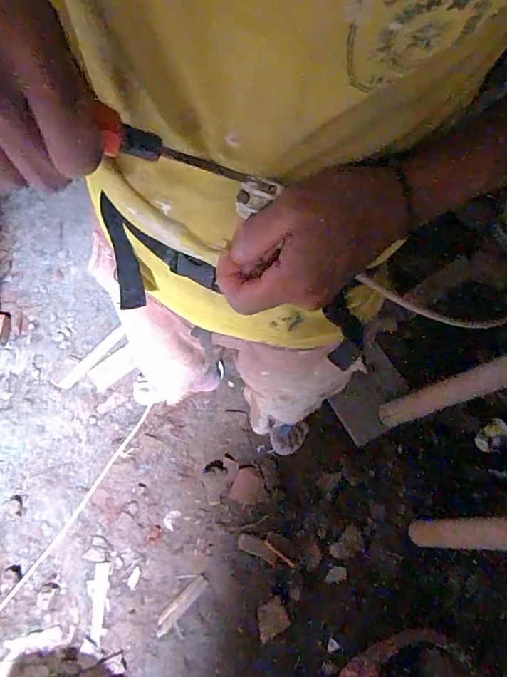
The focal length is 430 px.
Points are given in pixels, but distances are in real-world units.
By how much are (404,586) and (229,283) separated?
0.943m

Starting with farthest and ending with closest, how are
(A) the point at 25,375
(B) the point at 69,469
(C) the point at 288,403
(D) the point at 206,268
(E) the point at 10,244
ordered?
(E) the point at 10,244, (A) the point at 25,375, (B) the point at 69,469, (C) the point at 288,403, (D) the point at 206,268

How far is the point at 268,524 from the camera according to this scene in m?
1.020

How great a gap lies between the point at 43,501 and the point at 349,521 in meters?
0.732

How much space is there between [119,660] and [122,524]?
0.261 m

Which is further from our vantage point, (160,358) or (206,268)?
(160,358)

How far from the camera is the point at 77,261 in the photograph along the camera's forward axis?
129.8 centimetres

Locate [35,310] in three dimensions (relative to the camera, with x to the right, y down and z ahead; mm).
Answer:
(-632, -81, 1238)

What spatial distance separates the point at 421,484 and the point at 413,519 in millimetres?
85

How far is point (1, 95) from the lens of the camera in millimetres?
165

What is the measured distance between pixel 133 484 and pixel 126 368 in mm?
303

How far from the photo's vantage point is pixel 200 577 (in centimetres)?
97.3

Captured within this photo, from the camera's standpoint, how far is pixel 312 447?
1.094 metres

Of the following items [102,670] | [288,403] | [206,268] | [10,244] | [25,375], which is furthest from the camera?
[10,244]

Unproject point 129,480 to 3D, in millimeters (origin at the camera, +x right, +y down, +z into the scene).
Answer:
(-306, 350, 1052)

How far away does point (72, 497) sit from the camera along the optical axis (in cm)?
103.0

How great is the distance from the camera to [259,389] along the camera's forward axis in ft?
1.899

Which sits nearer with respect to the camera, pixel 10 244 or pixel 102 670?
pixel 102 670

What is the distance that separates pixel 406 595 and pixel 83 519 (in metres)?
0.746

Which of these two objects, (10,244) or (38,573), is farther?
(10,244)

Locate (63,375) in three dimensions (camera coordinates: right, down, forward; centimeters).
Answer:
(-52.0, 10.0, 116.7)

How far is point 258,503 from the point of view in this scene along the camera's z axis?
103.7 cm

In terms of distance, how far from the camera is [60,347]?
120.9 centimetres
